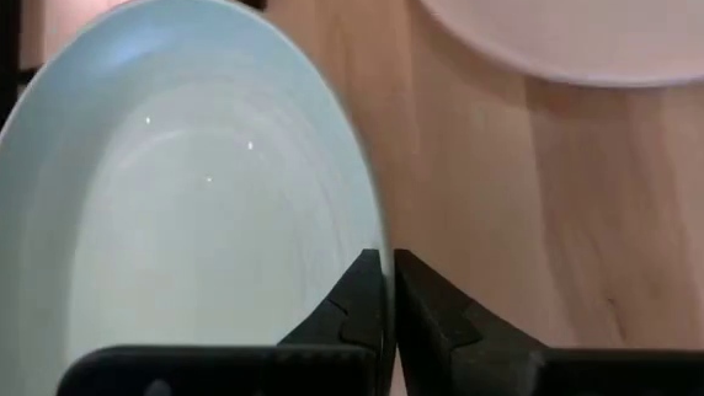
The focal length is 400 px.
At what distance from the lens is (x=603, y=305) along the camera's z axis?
144mm

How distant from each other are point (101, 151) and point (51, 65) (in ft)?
0.121

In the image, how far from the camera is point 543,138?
15.7 cm

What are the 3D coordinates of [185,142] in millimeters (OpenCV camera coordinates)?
(-65, -22, 154)

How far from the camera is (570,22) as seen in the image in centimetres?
15.5

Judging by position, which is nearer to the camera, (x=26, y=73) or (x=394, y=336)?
(x=394, y=336)

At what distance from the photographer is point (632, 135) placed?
0.479 ft

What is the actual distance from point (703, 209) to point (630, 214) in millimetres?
22

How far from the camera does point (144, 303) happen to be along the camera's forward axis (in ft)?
0.531

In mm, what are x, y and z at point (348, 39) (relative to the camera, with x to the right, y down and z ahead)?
(-2, -76, 193)

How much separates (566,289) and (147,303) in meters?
0.165

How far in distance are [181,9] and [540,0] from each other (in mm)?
137

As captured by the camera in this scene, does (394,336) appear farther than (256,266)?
No

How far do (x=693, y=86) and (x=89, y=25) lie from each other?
8.66 inches

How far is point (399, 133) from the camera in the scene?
0.586 ft

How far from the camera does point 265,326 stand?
139mm

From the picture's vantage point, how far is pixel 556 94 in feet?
0.514

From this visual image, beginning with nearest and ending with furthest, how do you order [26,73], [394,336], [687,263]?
[394,336], [687,263], [26,73]

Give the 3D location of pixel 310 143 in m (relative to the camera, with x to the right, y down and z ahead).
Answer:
(-0.013, -0.017, 0.127)

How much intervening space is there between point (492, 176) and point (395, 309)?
0.092 metres

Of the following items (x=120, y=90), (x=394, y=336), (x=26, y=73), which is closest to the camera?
(x=394, y=336)

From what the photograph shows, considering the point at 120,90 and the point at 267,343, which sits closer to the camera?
the point at 267,343

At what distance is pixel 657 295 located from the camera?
0.139 meters
